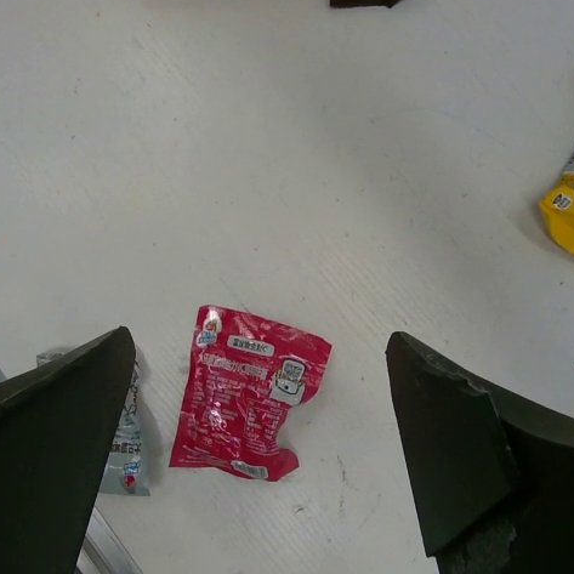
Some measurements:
<question>Fingertips to the red-pink packet seen at (x=245, y=393): how far?
a) 15.1 centimeters
b) 7.9 centimeters
c) 28.6 centimeters
d) 54.4 centimeters</question>
<answer>a) 15.1 centimeters</answer>
